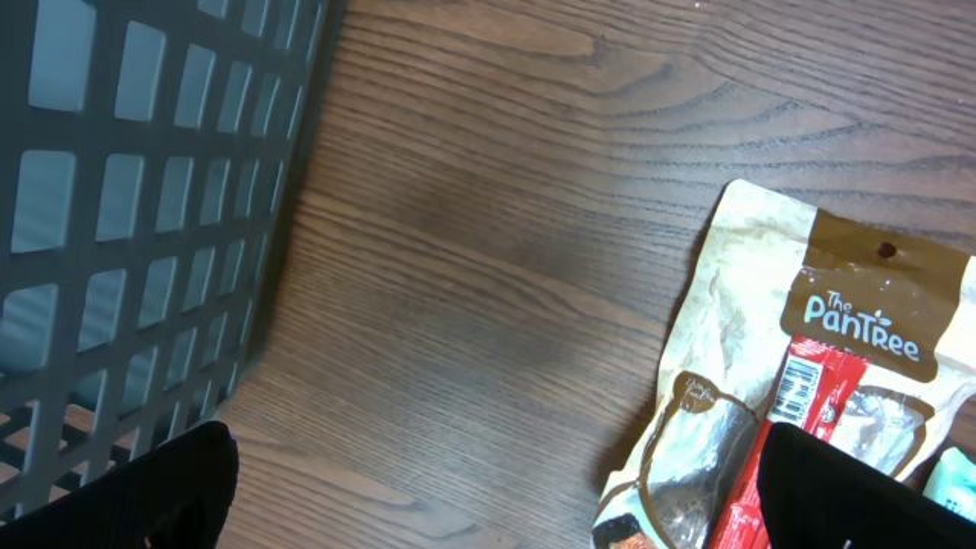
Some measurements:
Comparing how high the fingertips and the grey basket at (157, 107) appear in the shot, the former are lower.
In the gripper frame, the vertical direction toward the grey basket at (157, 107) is up.
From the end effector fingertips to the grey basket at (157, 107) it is 13 centimeters.
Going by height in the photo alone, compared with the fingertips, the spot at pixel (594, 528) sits lower.
